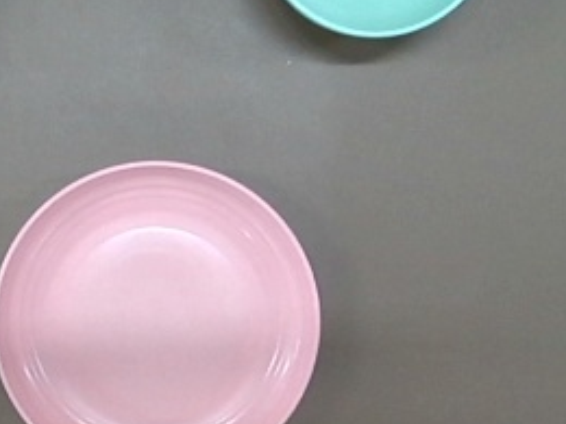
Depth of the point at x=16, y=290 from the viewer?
49.1 centimetres.
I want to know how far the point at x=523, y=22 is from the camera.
54.7 centimetres.
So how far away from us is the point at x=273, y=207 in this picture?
52.9 centimetres.
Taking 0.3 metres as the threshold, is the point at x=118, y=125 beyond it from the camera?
Yes.
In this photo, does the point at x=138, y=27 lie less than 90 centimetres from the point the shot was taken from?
Yes.
